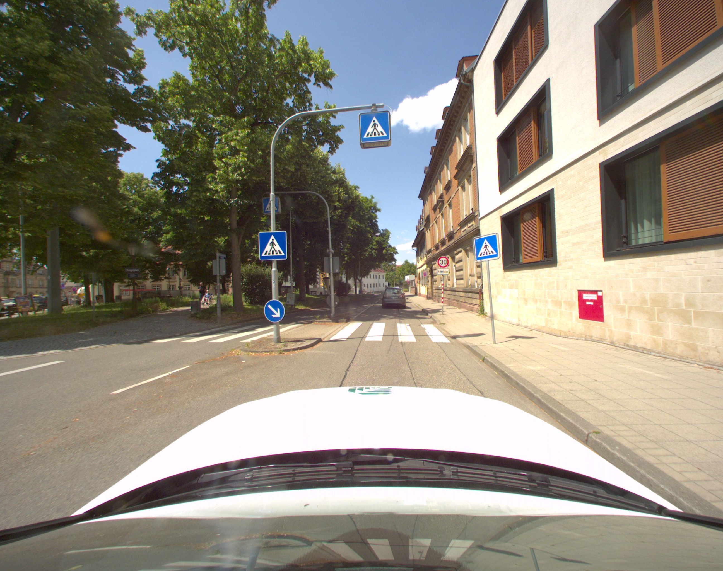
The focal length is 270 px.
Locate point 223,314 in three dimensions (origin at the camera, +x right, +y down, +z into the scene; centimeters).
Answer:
(-772, 166, 1464)

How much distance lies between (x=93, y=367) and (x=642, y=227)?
39.2ft

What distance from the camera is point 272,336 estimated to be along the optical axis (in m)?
8.98

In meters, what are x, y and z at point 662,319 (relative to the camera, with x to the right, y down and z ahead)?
(5.33, 0.64, 4.87)

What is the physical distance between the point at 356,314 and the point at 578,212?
11.6 meters

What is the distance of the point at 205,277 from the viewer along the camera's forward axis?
4010 cm

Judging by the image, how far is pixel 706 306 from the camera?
4236 mm

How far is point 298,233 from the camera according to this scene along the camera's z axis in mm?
25941

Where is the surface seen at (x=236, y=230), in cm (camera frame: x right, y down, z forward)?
(-700, -281, 1456)

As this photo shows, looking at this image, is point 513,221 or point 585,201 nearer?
point 585,201

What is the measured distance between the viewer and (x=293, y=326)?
11.6 m

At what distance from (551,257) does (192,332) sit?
12.7 metres

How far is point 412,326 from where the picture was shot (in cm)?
1115

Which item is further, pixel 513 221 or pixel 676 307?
pixel 513 221

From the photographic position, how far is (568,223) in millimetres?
6972

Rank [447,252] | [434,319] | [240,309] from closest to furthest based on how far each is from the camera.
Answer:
[434,319], [240,309], [447,252]

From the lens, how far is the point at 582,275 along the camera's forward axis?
6605 millimetres

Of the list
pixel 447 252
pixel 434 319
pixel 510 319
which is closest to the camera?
pixel 510 319

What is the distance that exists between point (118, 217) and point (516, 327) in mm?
19021

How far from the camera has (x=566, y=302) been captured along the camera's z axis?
7182 mm

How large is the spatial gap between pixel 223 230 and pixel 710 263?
16489 millimetres

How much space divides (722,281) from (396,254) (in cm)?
4003

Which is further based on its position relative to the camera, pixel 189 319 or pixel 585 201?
pixel 189 319
